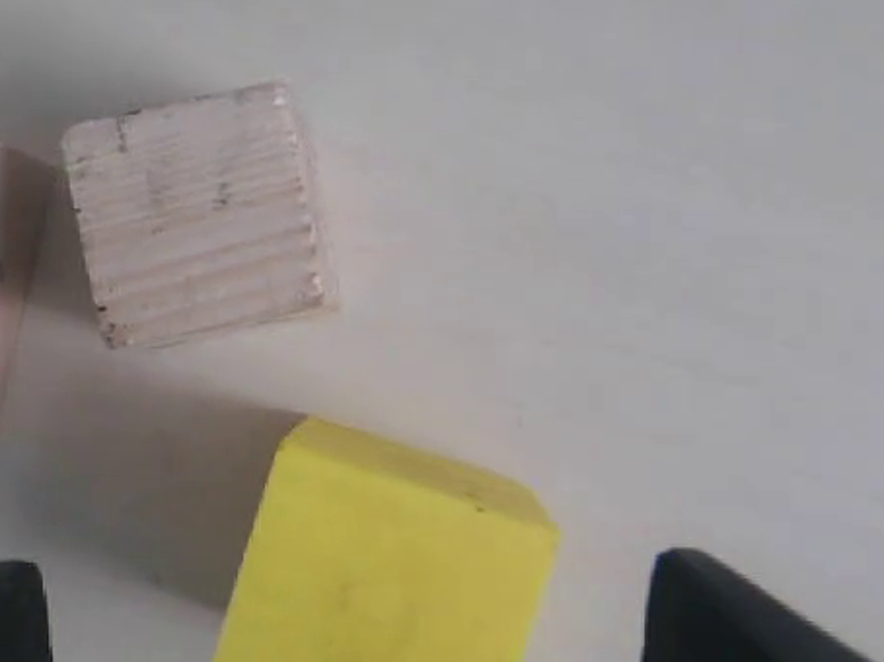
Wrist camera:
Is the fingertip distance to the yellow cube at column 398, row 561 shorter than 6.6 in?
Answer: Yes
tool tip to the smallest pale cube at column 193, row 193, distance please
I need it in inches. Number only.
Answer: 4.5
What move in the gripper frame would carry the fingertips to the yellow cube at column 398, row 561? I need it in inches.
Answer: 0.5 right, 1.3 down, 2.6 forward
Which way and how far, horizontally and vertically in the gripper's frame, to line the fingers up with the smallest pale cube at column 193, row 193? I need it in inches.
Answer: 1.2 left, 1.4 up
